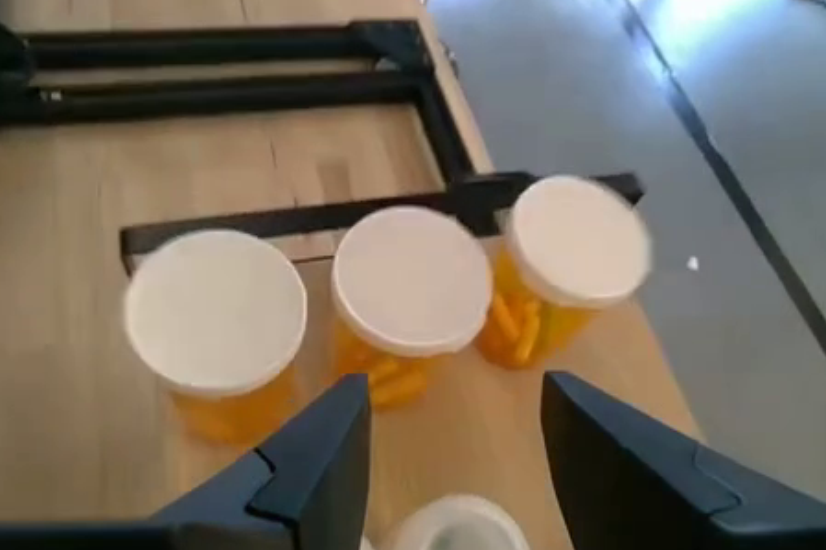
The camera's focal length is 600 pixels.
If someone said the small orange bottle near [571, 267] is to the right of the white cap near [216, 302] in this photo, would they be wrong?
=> no
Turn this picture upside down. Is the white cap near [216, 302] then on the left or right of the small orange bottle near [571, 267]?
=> right
